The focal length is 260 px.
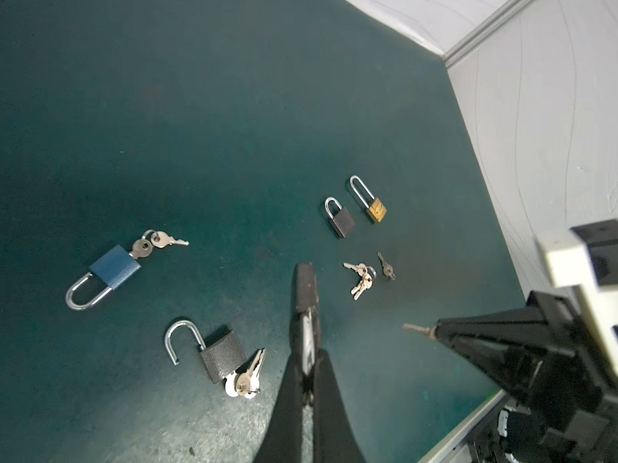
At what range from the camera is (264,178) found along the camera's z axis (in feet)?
0.998

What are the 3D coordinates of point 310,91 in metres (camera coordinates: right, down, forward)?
(0.002, -0.198, 0.385)

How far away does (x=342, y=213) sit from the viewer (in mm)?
345

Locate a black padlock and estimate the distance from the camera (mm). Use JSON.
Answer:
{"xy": [304, 286], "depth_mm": 111}

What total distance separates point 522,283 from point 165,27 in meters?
0.852

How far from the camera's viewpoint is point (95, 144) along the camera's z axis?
0.218 meters

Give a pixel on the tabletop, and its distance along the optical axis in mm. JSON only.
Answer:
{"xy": [218, 120], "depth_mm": 289}

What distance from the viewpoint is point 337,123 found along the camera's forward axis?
401 millimetres

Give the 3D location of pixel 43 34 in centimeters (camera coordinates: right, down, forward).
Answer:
(-23.2, -16.1, 21.5)

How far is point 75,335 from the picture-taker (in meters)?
0.185

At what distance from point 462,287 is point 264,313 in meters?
0.386

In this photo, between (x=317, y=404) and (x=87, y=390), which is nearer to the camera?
(x=317, y=404)

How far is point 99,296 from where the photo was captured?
195mm

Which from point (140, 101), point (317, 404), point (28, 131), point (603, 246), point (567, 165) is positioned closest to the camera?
point (317, 404)

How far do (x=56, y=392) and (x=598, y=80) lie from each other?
92.4cm

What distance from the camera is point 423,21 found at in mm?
621

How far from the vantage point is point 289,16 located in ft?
1.315

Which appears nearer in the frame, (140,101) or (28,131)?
(28,131)

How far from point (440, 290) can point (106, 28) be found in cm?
53.8
